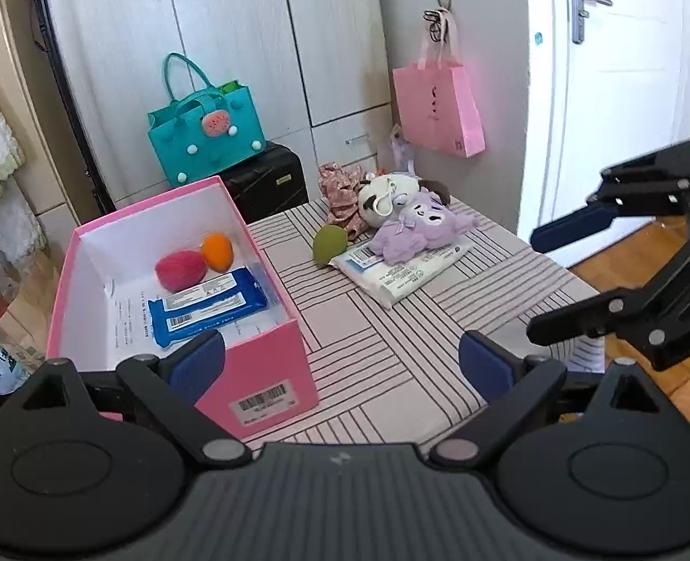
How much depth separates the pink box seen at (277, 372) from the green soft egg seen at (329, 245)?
Something like 7.4 inches.

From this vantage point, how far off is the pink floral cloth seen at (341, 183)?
18.9 inches, roughly.

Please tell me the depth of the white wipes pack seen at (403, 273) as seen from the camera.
It's about 16.8 inches away.

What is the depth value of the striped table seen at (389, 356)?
Approximately 14.5 inches.

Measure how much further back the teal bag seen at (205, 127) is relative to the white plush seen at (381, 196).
Approximately 17.5 inches.

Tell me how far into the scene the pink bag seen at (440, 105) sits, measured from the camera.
I'd estimate 41.3 inches.

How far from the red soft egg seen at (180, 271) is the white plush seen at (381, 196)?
roughly 10.3 inches

